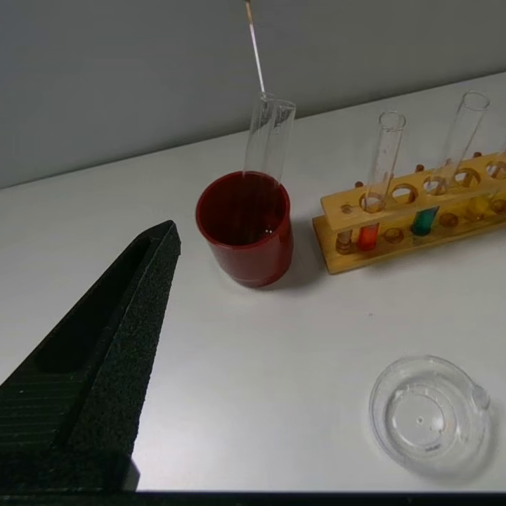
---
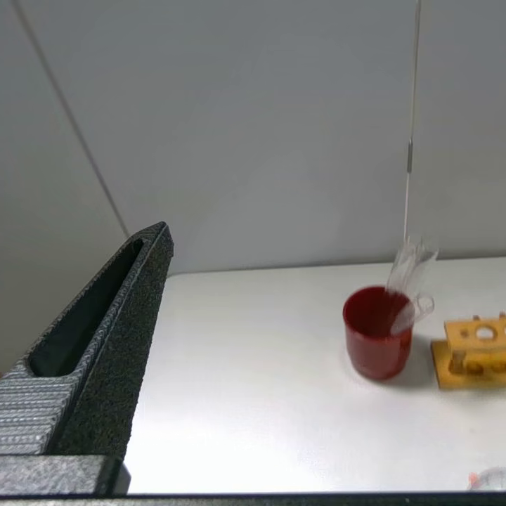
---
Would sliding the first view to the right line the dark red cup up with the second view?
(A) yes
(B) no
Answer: (A) yes
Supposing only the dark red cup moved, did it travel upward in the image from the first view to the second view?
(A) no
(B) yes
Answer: (A) no
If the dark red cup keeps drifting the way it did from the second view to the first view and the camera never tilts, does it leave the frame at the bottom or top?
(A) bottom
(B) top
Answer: (B) top
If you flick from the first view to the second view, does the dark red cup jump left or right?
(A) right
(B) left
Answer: (A) right
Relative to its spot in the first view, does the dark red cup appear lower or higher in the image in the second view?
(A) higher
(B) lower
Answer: (B) lower
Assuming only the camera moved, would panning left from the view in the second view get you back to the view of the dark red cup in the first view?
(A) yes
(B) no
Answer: (B) no
